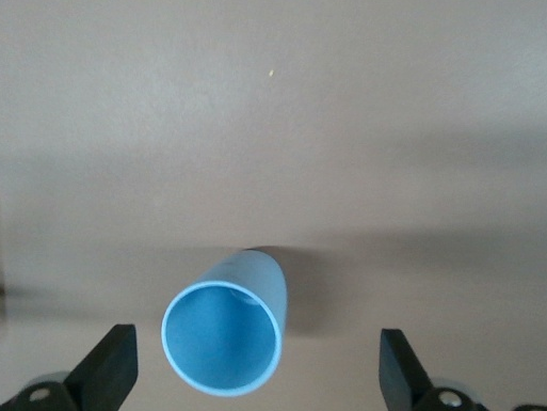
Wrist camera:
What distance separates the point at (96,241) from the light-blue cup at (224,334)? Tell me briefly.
About 0.150 meters apart.

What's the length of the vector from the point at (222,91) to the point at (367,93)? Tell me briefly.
Looks like 0.116 meters.

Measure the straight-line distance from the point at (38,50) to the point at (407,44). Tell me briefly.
About 0.306 meters, straight-line.

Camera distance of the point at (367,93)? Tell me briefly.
Looks like 0.318 meters.

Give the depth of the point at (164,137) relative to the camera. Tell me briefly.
Maybe 0.351 meters.

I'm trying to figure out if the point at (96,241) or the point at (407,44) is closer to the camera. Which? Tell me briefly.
The nearer one is the point at (407,44).

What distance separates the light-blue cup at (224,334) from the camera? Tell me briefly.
That's 0.329 meters.

